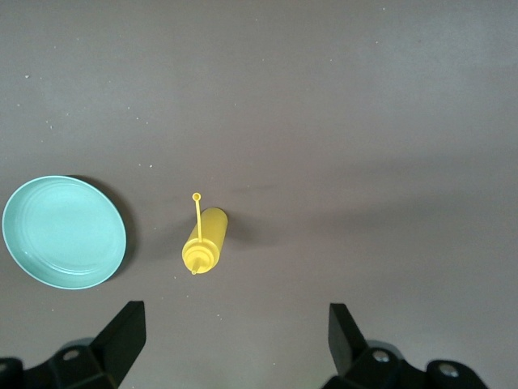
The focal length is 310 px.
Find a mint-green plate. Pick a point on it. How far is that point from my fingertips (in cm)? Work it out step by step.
Where the fingertips would meet: pixel (240, 310), depth ~ 16.4 cm
Mint-green plate: pixel (63, 230), depth ~ 52.8 cm
Forward = object depth - fingertip depth = 52.8 - 16.4 = 36.4 cm
Right of the fingertips ~ -32.5 cm
Down from the fingertips ~ -0.1 cm
Straight-line distance = sqrt(forward**2 + right**2 + down**2) = sqrt(36.4**2 + (-32.5)**2 + (-0.1)**2) = 48.8 cm
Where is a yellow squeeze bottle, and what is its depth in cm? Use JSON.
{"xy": [202, 249], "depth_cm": 38.6}
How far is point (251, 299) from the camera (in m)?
0.571
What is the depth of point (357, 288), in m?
0.567
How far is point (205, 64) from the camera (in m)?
0.472
